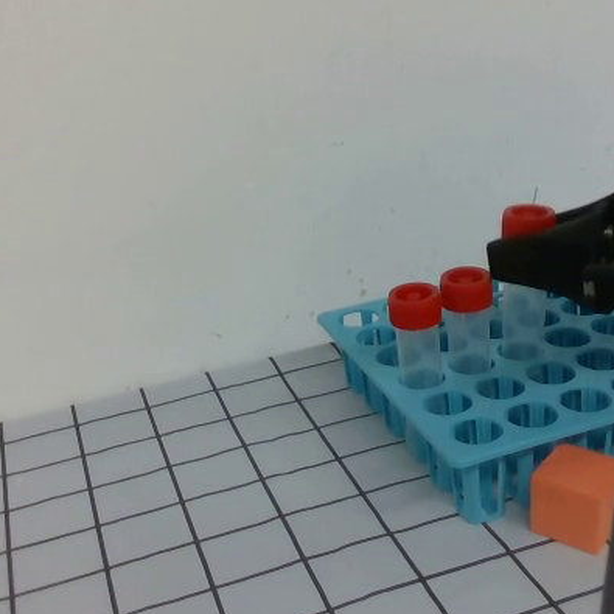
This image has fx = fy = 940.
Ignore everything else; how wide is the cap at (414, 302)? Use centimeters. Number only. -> 2.8
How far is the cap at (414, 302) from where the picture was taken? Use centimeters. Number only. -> 51.4
